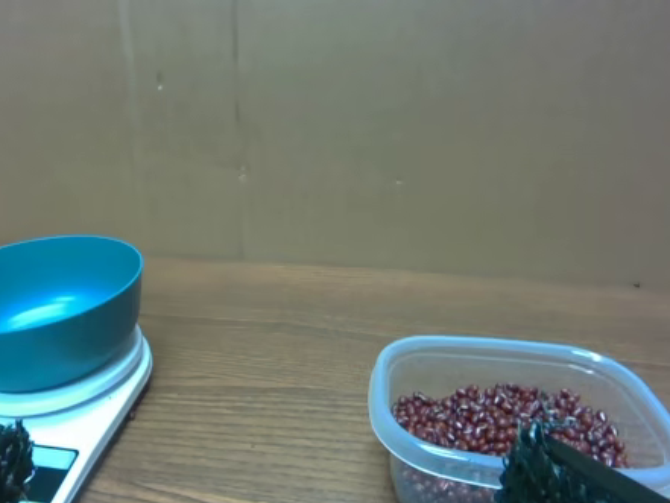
Which one's closer to the fingers, the blue bowl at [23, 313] or the white scale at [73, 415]?
Answer: The white scale.
